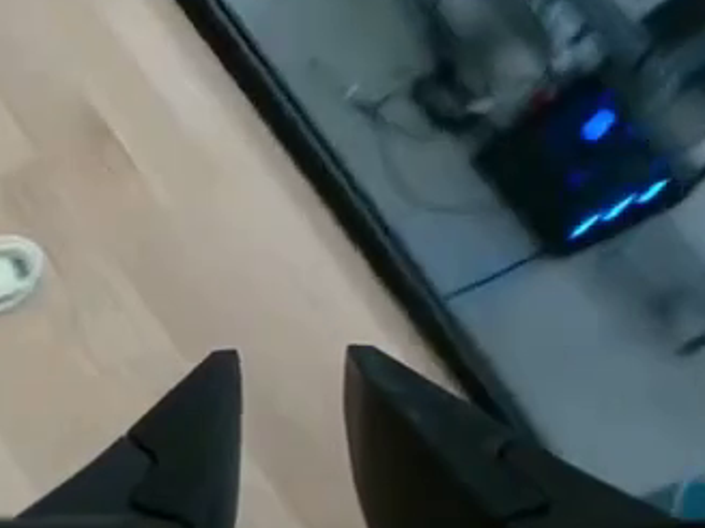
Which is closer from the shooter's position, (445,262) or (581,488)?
(581,488)

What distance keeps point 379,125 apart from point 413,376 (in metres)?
2.232

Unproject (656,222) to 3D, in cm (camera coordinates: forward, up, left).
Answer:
(297.9, 16.6, -116.5)

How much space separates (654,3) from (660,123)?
0.445 metres

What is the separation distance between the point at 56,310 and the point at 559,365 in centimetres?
221.1

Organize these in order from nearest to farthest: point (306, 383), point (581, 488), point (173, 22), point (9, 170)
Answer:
point (581, 488), point (9, 170), point (306, 383), point (173, 22)

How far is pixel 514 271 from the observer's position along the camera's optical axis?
242.3 cm

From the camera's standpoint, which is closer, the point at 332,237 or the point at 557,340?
the point at 332,237

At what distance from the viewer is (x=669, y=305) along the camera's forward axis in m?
3.109

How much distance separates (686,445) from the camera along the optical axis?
8.775ft

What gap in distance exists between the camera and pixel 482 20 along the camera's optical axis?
2897mm

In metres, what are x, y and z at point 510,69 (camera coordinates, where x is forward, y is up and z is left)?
(2.833, 0.754, -0.592)

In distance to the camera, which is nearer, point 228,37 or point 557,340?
point 228,37

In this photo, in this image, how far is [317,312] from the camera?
1.299ft

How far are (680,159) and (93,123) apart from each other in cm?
234.4

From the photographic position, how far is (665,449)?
256.1 centimetres

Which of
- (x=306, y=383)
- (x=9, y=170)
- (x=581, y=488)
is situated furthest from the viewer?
(x=306, y=383)

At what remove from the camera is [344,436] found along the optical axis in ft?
1.211

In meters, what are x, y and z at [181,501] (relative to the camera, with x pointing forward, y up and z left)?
(0.059, -0.021, 0.015)

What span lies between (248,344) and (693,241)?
3.207 metres

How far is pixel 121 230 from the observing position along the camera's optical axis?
0.326 metres

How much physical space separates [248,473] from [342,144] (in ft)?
5.978

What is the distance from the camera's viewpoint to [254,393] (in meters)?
0.340
